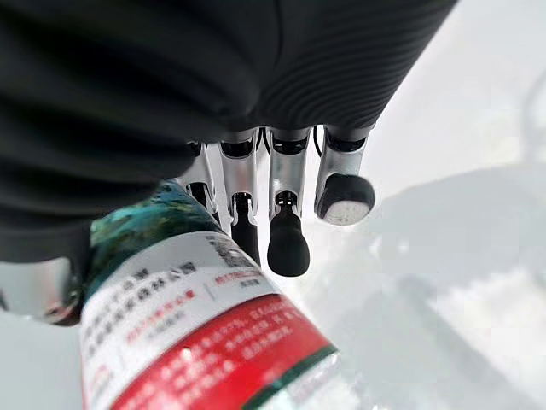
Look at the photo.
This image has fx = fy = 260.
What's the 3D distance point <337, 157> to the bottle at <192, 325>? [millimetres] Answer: 76 mm
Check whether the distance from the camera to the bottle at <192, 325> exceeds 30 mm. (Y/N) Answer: Y
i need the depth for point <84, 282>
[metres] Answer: 0.073 m
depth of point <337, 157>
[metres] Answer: 0.098 m
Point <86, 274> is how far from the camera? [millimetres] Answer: 74 mm
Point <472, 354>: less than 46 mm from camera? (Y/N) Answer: N
